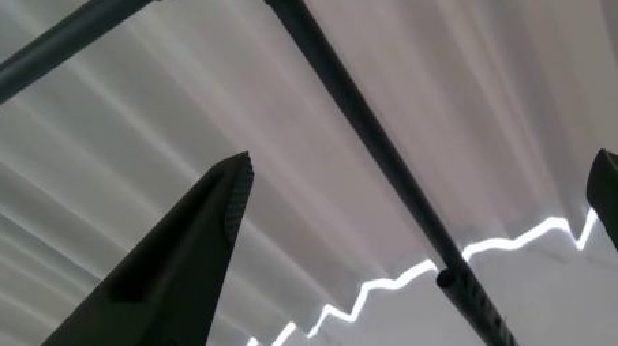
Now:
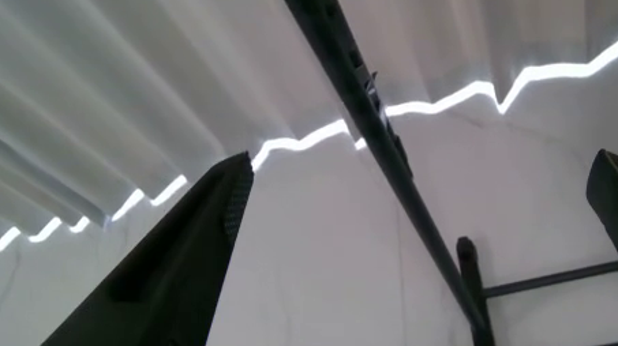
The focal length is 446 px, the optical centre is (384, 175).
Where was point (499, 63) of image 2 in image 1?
[569, 202]
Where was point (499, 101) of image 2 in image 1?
[576, 237]
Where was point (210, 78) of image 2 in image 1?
[316, 242]
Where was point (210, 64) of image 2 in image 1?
[316, 231]
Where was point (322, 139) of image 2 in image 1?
[414, 277]
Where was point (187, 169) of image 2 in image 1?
[296, 317]
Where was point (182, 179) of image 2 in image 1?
[291, 325]
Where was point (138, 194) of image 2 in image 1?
[253, 342]
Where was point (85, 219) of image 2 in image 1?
out of view
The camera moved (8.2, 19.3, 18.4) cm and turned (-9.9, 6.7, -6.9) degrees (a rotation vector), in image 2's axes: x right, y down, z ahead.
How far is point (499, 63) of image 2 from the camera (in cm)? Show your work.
Same point in image 1: (569, 202)
Lens distortion: small
With the camera's turn undone = (569, 202) rotated by (9.9, -6.7, 6.9) degrees = (511, 143)
Parallax in y = 143 - 63 = 80 px
Pixels from centre = 143 - 175 = -32 px
Depth = (focal length * move down - pixels from centre * move ahead) / parallax = (446 * 19.3 - (-32) * 18.4) / 80 = (8607.8 - (-588.8)) / 80 = 9196.6 / 80 = 115.0 cm
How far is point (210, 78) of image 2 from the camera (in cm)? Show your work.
Same point in image 1: (316, 242)
Lens distortion: small
With the camera's turn undone = (316, 242) rotated by (9.9, -6.7, 6.9) degrees = (259, 153)
Parallax in y = 153 - 78 = 75 px
Pixels from centre = 153 - 175 = -22 px
Depth = (focal length * move down - pixels from centre * move ahead) / parallax = (446 * 19.3 - (-22) * 18.4) / 75 = (8607.8 - (-404.8)) / 75 = 9012.6 / 75 = 120.2 cm
